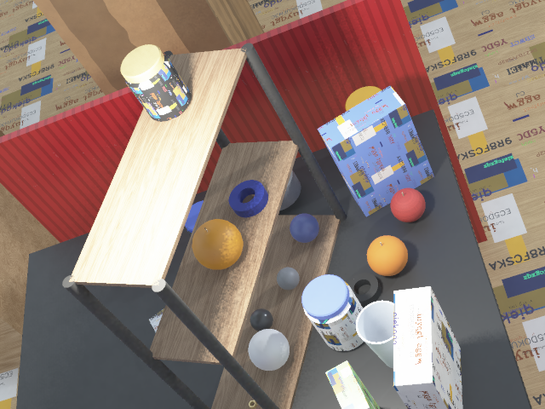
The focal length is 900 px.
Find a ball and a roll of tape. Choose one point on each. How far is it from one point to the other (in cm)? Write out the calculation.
Ball: at (261, 319), depth: about 164.1 cm
Roll of tape: at (244, 192), depth: about 155.5 cm
Gap across the image: about 23.3 cm
Depth gap = 164.1 - 155.5 = 8.6 cm
Straight-line distance = sqrt(gap across the image^2 + depth gap^2) = sqrt(23.3^2 + 8.6^2) = 24.8 cm
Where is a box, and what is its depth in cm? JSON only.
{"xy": [425, 353], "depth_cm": 130.0}
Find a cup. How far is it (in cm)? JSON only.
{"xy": [378, 329], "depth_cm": 153.1}
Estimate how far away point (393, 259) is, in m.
1.60
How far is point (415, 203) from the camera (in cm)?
165.9
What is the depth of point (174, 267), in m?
1.86
